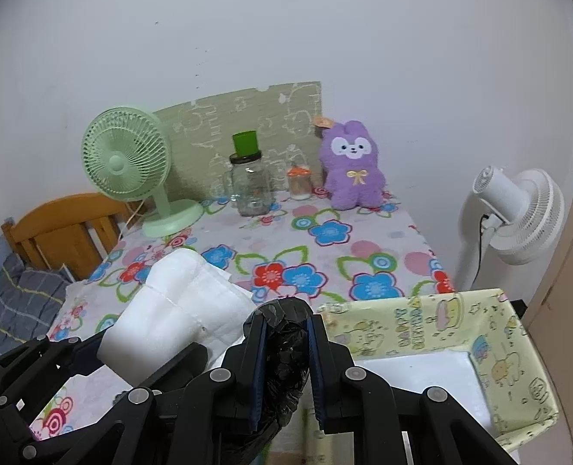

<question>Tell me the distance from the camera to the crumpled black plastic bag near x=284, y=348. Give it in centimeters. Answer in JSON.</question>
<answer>{"result_cm": 10.8}</answer>
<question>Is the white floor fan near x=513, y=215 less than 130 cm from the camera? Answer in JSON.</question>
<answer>{"result": true}</answer>
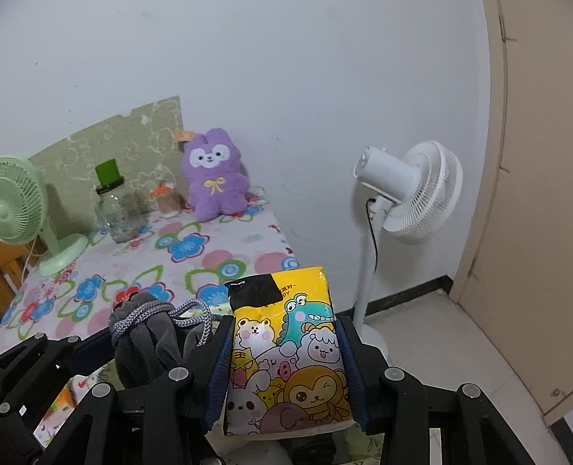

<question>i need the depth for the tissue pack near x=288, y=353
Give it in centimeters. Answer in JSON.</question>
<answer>{"result_cm": 9.4}</answer>
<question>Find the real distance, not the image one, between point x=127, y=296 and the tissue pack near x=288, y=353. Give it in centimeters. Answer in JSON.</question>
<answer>{"result_cm": 39.5}</answer>
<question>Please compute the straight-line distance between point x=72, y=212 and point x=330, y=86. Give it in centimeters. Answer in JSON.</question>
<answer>{"result_cm": 80.4}</answer>
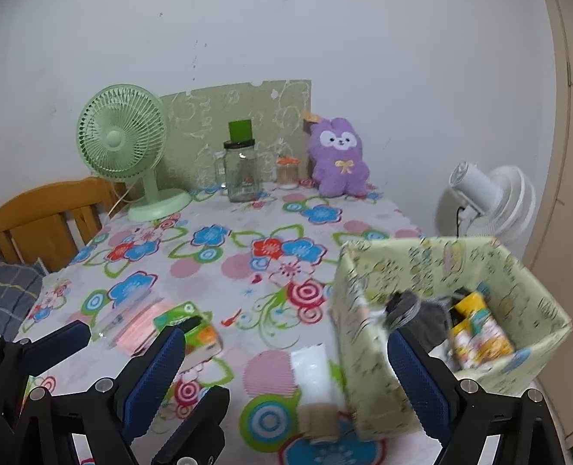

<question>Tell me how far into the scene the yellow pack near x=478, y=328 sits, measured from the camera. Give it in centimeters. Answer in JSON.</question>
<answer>{"result_cm": 18.3}</answer>
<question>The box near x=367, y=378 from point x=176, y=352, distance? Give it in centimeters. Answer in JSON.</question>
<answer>{"result_cm": 11.2}</answer>
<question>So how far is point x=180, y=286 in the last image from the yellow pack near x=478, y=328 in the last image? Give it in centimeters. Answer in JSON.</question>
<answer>{"result_cm": 36.7}</answer>
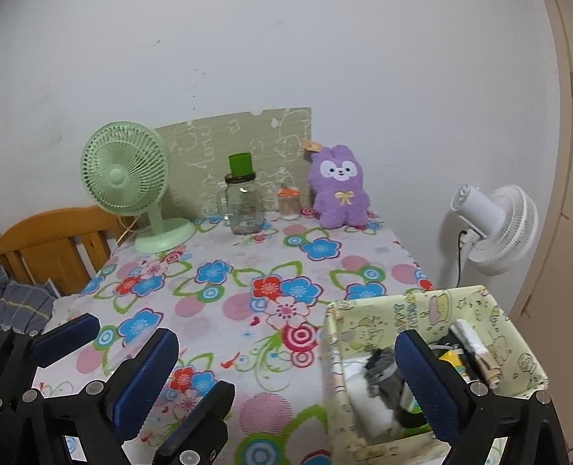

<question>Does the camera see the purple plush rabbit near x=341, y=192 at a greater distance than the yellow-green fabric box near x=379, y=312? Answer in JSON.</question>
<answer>{"result": true}</answer>
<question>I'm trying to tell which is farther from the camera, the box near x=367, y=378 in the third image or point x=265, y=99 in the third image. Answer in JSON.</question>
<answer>{"result": "point x=265, y=99 in the third image"}</answer>
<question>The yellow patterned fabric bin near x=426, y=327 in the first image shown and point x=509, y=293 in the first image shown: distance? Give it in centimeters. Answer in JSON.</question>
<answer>{"result_cm": 119.2}</answer>
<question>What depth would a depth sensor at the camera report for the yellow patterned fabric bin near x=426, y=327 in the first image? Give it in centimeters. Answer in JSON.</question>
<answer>{"result_cm": 22.4}</answer>
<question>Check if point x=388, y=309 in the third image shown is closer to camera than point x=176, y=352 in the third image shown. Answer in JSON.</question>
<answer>{"result": false}</answer>
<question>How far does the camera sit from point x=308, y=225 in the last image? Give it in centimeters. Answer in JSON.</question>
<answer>{"result_cm": 65.5}</answer>
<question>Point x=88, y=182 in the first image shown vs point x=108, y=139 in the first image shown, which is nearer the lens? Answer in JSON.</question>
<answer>{"result": "point x=108, y=139 in the first image shown"}</answer>
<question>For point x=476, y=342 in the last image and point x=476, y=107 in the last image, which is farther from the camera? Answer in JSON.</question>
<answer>{"result": "point x=476, y=107 in the last image"}</answer>
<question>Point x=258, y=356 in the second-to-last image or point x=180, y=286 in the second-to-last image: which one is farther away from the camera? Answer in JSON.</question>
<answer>{"result": "point x=180, y=286 in the second-to-last image"}</answer>
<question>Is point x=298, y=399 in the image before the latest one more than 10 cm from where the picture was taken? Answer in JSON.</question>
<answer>{"result": true}</answer>
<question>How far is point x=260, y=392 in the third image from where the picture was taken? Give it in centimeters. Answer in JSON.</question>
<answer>{"result_cm": 21.2}</answer>
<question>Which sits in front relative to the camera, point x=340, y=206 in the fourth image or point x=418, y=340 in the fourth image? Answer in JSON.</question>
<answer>{"result": "point x=418, y=340 in the fourth image"}</answer>
